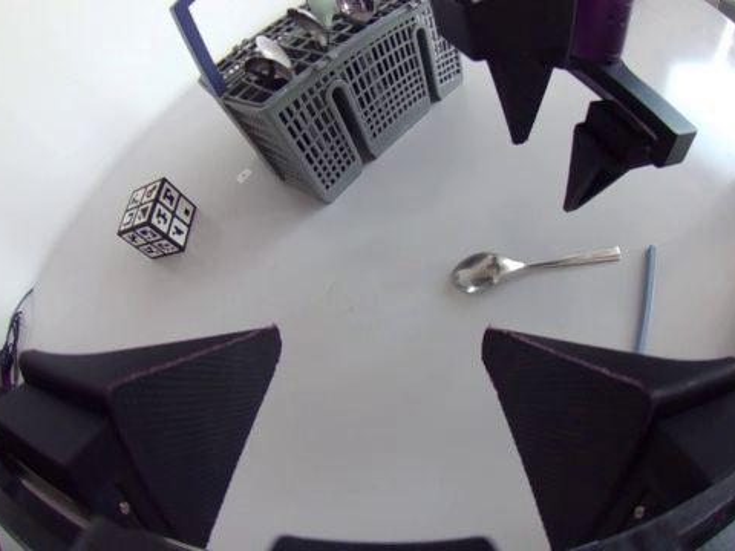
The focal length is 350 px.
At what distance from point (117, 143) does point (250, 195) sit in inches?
17.35

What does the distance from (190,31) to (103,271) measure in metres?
0.37

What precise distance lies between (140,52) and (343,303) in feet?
2.02

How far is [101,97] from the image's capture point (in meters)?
0.43

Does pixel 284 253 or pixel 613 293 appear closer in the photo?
pixel 613 293

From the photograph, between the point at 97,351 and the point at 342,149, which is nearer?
the point at 342,149

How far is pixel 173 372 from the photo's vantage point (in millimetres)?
59

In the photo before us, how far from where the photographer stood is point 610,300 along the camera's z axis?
19.7cm

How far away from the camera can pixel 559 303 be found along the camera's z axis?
209mm

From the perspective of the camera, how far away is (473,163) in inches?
10.85

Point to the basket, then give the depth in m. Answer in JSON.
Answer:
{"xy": [337, 92], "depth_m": 0.236}

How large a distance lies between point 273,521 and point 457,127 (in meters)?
0.37

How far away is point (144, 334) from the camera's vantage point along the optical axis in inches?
12.29

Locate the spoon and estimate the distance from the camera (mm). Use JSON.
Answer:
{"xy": [480, 274], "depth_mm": 234}

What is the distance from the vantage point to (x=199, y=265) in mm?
324

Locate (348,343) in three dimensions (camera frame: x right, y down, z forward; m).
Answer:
(-0.014, 0.049, 0.245)

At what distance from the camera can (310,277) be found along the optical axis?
27.7cm

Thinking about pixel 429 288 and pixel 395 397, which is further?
pixel 429 288

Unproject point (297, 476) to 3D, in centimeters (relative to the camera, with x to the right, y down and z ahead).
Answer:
(-5.0, 14.4, 21.4)
